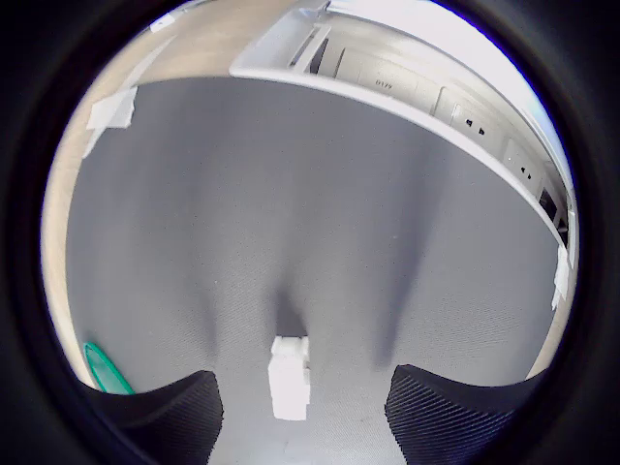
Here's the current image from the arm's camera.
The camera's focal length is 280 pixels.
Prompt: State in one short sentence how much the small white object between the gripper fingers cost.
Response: I can't tell from the photo how much the white object cost.

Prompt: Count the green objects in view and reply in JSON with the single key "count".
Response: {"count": 1}

Prompt: So how far away from us is the spot at <193, 198> in this picture? Use cm. Just the number.
Response: 9.3

Prompt: Checking: how far is the spot at <464, 331> from the spot near <288, 378>? Use cm. Just the number.
Response: 7.5

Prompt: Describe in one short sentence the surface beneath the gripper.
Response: It is a flat, grey, mat-like surface with tape at its edges.

